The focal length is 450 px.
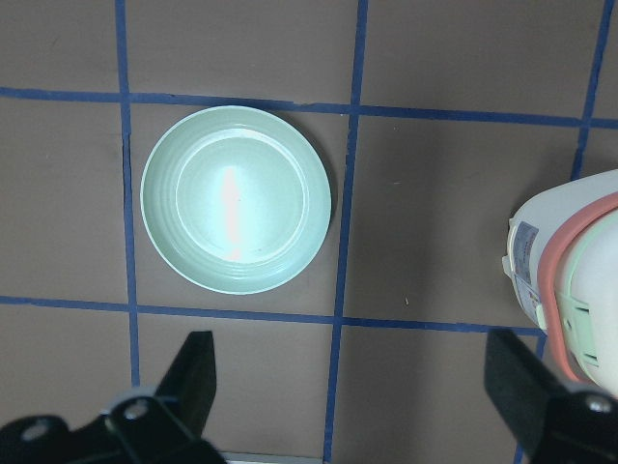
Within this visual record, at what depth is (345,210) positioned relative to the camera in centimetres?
49.2

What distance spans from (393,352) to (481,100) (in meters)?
0.295

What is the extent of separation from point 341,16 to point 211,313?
352mm

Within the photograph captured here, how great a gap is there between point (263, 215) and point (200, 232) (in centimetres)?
7.3

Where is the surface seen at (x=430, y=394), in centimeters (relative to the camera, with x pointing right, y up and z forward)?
(13.8, -19.3, 52.6)

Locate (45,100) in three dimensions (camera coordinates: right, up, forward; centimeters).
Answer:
(-28.7, 14.1, 47.8)

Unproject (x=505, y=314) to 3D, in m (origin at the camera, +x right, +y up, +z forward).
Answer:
(0.219, -0.095, 0.508)

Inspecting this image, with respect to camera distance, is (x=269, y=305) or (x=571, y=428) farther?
(x=269, y=305)

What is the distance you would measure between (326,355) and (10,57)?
0.474 m

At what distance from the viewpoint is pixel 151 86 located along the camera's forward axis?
0.473 metres

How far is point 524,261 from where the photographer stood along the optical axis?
0.415 metres

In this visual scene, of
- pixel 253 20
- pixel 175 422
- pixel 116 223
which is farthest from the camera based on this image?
pixel 116 223

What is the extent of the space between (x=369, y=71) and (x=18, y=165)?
39.5 cm

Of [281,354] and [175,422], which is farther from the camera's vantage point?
[281,354]

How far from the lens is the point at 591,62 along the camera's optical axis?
0.462 m

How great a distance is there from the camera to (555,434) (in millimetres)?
102

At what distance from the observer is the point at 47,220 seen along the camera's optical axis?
19.70 inches

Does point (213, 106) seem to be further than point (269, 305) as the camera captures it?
No

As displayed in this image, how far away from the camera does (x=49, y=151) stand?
1.598ft

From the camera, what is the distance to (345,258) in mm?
501

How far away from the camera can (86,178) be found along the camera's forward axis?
0.491 meters

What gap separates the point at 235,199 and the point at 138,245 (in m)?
0.123

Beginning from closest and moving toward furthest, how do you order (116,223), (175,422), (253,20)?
(175,422) < (253,20) < (116,223)
